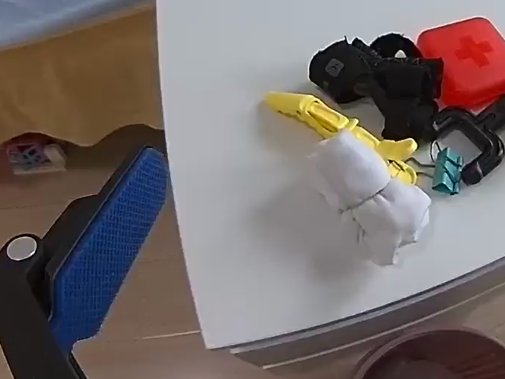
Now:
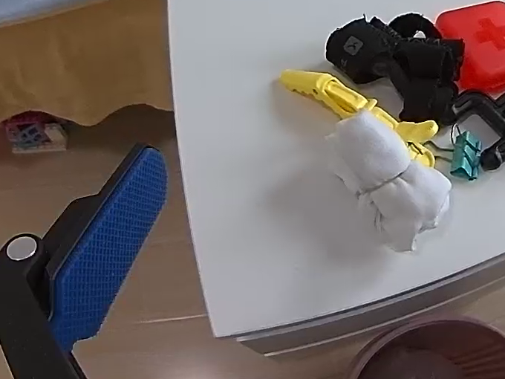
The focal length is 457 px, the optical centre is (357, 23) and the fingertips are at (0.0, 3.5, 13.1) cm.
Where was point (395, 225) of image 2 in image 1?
[376, 240]
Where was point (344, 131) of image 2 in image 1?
[325, 150]
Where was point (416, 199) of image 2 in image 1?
[395, 215]
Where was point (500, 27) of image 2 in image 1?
[480, 43]
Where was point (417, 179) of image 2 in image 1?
[396, 196]
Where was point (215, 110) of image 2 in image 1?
[204, 131]
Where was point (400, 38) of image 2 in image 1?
[380, 58]
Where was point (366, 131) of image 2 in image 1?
[346, 151]
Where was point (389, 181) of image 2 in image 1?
[369, 198]
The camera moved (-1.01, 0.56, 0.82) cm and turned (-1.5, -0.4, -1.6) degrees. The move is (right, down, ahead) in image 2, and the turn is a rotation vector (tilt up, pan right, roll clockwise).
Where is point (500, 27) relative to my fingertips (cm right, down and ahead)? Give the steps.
In image 1: (480, 43)
Lens distortion: too large to triangulate
Depth by eye ≈ 30.1 cm
Right of the camera ≈ 9.7 cm
Down from the camera ≈ 0.3 cm
From the fingertips = (right, down, depth) - fingertips = (9.7, 0.3, 30.1) - (0.0, 3.5, 13.1) = (9.7, -3.2, 17.0) cm
Between the fingers? no
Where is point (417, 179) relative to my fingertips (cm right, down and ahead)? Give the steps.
In image 1: (396, 196)
Lens distortion: small
Without the rotation = (396, 196) rotated by (1.5, 0.4, 1.6) degrees = (394, 184)
Shift in x = 394 - 417 = -23 px
Pixels from centre = 394 - 357 = 37 px
Depth = (focal length · move right - pixels from centre · move ahead) / shift = (457 · (-1.01) - 37 · 0.82) / (-23) = (-461.57 - 30.34) / (-23) = -491.91 / (-23) = 21.4 cm
Right of the camera ≈ 3.0 cm
Down from the camera ≈ 7.7 cm
From the fingertips = (right, down, depth) - fingertips = (3.0, 7.7, 21.4) - (0.0, 3.5, 13.1) = (3.0, 4.2, 8.3) cm
Between the fingers? no
